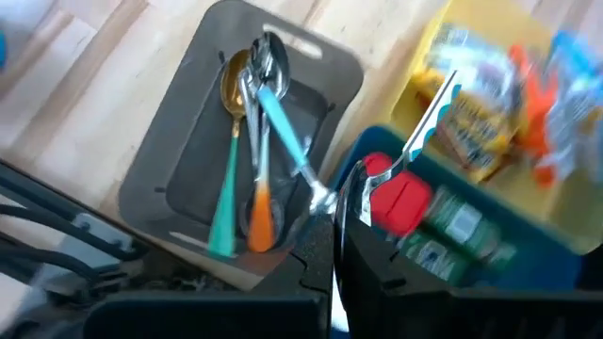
depth of the blue bin at pixel x=528, y=256 (mm) ... 309
depth of pixel x=349, y=293 (mm) ... 84
depth of pixel x=231, y=217 (mm) ... 265
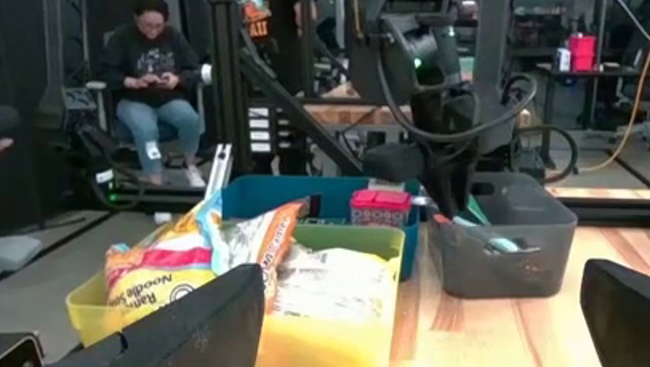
depth of the yellow bin at pixel x=324, y=358 (mm) ... 371
depth of pixel x=511, y=295 (mm) ... 494
depth of pixel x=10, y=93 (mm) ... 2547
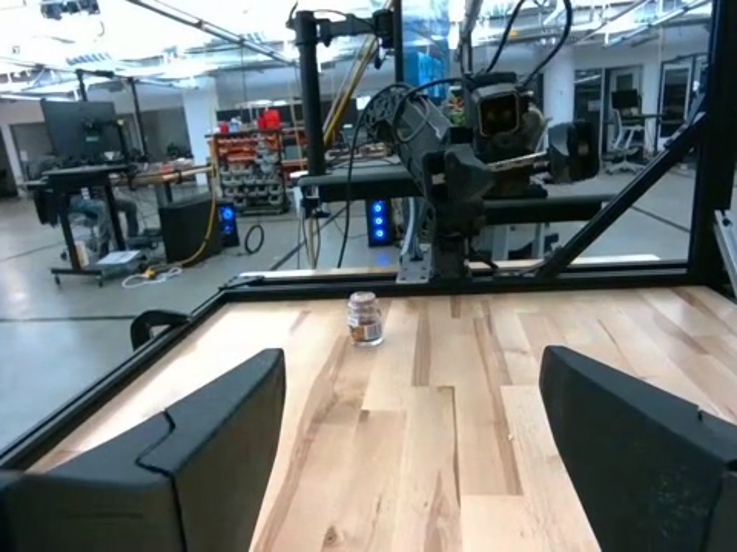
depth of the jar at pixel x=364, y=319 (mm) ... 604
depth of pixel x=72, y=267 (mm) ... 4541
depth of pixel x=469, y=197 (mm) ... 526
